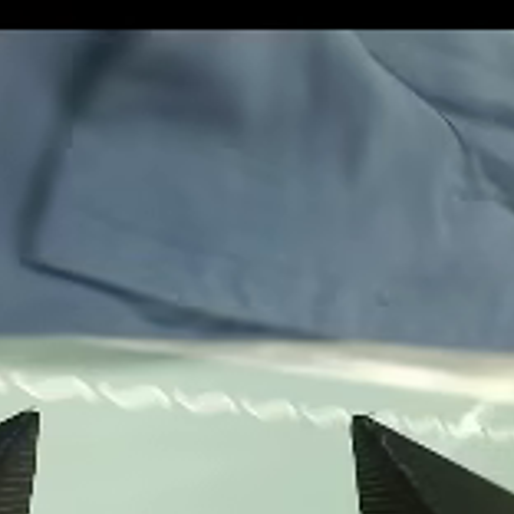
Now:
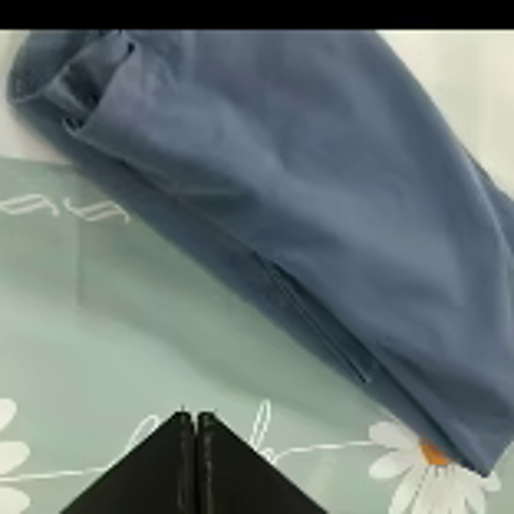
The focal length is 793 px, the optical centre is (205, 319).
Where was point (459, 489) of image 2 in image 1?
out of view
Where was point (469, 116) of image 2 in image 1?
out of view
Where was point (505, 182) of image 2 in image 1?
out of view
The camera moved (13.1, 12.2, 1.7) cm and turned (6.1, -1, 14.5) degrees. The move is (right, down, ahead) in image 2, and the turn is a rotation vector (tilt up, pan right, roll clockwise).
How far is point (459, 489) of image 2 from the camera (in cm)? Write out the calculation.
In image 1: out of view, so can't triangulate
Estimated depth ≈ 47.0 cm
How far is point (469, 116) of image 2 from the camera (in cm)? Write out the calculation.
In image 1: out of view, so can't triangulate
Estimated depth ≈ 49.1 cm
